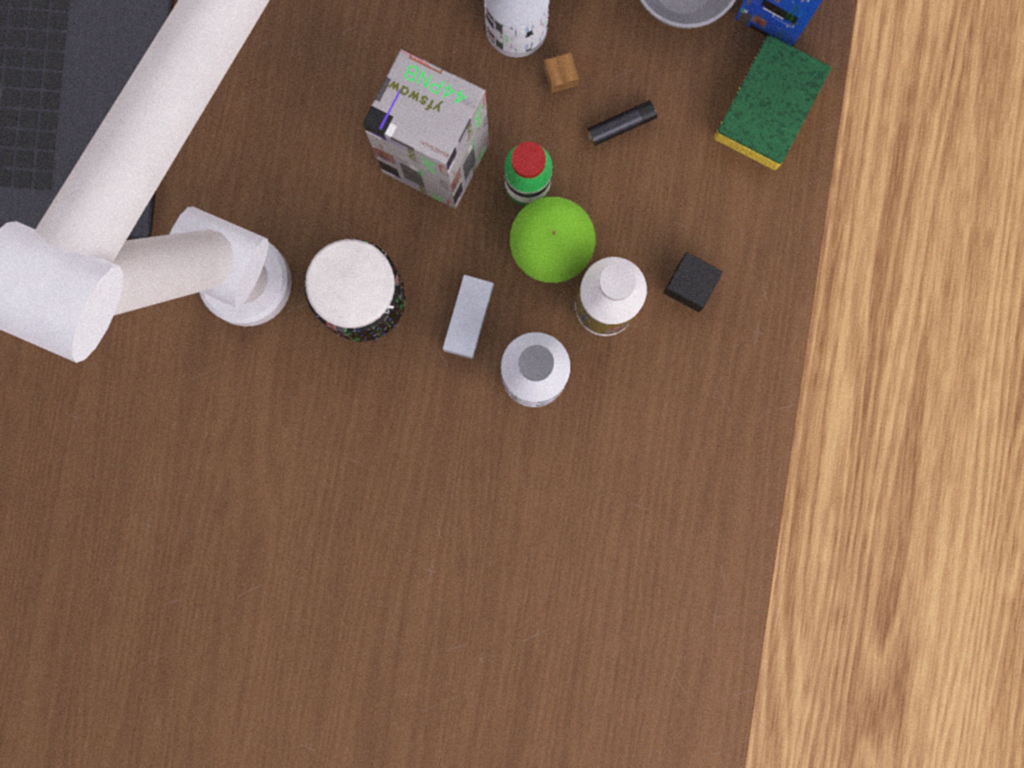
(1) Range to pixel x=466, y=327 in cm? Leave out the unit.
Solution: 142
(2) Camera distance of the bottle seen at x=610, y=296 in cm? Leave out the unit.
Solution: 127
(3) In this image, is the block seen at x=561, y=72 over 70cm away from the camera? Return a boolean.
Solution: True
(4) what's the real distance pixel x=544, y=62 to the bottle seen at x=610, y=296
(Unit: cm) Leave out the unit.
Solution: 29
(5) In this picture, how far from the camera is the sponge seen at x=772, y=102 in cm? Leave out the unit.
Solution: 143
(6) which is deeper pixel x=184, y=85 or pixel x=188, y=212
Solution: pixel x=188, y=212
